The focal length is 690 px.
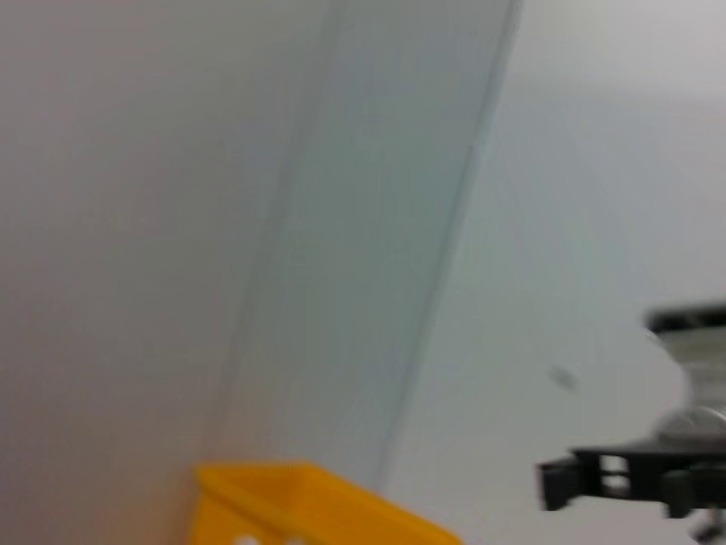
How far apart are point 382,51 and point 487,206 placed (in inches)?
13.42

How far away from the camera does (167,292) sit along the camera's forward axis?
1.700ft

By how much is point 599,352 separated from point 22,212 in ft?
2.257

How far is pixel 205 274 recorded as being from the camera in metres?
0.546

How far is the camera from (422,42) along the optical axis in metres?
0.751

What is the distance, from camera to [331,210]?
26.30 inches

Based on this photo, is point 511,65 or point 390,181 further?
point 511,65

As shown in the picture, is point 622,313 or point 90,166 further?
point 622,313

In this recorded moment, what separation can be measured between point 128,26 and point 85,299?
0.183m

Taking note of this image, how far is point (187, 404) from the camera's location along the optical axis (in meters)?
0.554

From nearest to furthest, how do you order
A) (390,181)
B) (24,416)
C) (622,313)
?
(24,416) < (390,181) < (622,313)

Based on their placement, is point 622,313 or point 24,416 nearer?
point 24,416

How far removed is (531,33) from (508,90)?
0.291 ft

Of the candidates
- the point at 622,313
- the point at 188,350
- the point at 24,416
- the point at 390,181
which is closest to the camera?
the point at 24,416

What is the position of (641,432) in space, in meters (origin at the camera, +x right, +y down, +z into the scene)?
(0.339, 0.186, 0.829)

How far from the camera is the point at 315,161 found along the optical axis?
0.636 m

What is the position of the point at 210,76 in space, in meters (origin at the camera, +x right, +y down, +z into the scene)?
(-0.109, -0.150, 0.522)

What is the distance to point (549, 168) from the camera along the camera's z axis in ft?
3.092

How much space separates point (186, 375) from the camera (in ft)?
1.794

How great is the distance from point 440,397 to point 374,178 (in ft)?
1.190

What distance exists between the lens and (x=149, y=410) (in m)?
0.521

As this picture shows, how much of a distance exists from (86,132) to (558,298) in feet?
2.111

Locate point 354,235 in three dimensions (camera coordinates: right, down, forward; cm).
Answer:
(-0.1, -4.2, 71.1)
